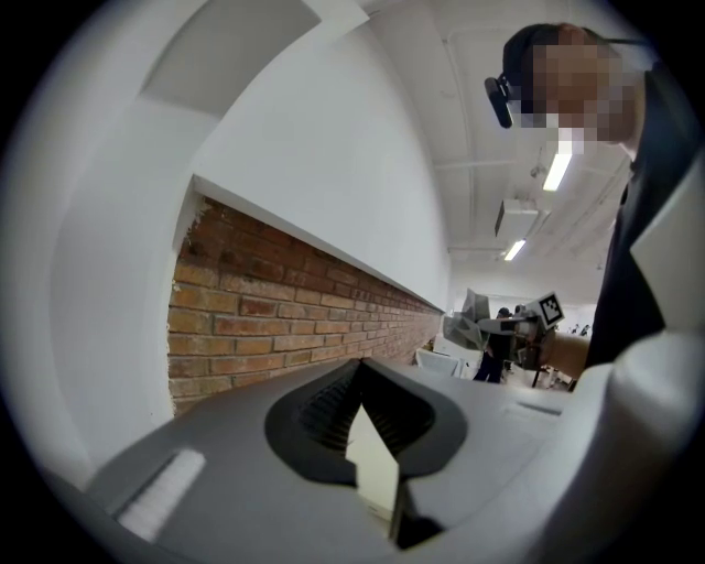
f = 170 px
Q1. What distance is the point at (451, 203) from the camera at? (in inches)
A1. 92.0 inches.

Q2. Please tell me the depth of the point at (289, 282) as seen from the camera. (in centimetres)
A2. 53.0 centimetres.

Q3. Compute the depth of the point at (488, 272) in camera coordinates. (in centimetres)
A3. 377.9 centimetres.

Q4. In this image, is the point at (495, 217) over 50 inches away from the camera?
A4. Yes.

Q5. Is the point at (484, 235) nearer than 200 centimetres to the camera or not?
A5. No.

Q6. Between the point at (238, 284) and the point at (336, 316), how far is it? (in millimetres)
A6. 442 millimetres.

